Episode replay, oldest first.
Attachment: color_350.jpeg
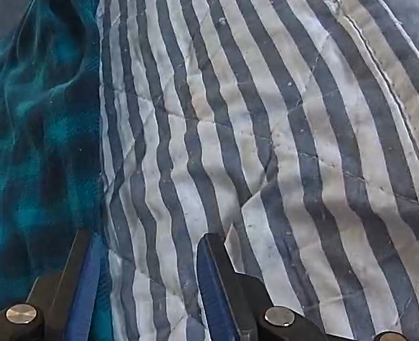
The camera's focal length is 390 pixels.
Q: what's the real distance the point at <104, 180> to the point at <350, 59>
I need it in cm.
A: 19.0
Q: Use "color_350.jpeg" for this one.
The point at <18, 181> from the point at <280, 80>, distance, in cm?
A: 24.1
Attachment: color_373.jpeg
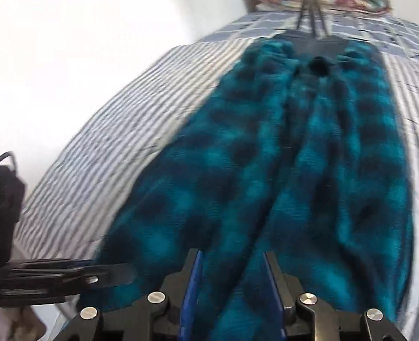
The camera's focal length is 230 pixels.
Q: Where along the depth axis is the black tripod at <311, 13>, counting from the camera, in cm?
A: 46.3
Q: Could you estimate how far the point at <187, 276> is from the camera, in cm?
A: 8.9
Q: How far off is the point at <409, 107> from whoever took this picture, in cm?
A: 25.9
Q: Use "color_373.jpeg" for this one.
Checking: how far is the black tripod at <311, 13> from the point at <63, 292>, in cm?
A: 71.9
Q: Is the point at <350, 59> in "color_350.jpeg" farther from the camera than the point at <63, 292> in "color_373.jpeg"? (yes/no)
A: Yes.
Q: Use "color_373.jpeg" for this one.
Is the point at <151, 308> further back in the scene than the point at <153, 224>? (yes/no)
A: No.
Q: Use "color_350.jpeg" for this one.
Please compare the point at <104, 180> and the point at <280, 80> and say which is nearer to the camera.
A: point at <280, 80>
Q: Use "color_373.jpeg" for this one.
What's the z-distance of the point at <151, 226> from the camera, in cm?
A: 21.3
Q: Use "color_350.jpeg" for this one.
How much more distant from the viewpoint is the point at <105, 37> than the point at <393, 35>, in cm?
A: 14.8
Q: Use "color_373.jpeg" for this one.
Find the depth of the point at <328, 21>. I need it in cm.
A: 70.9
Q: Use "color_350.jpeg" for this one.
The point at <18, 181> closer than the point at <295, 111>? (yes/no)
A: No.
